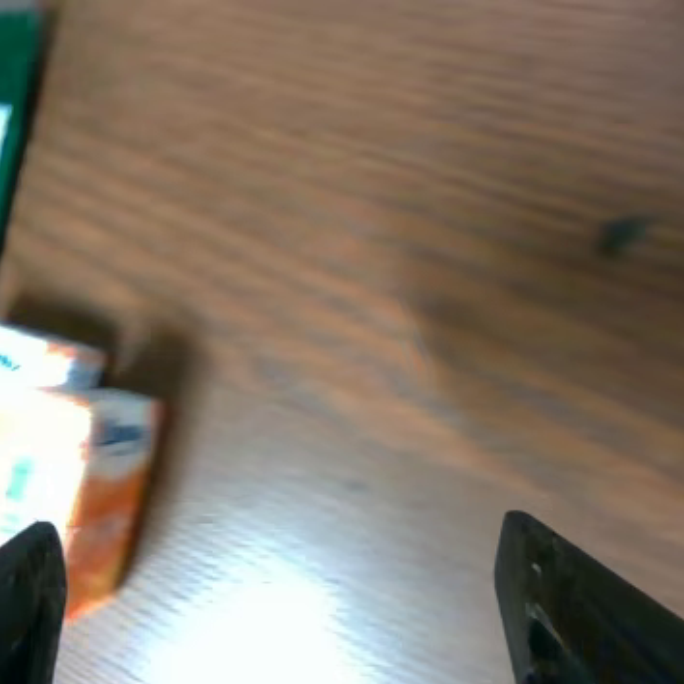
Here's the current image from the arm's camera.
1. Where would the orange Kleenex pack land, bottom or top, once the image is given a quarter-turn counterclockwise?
Bottom
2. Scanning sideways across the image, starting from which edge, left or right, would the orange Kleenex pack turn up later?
Right
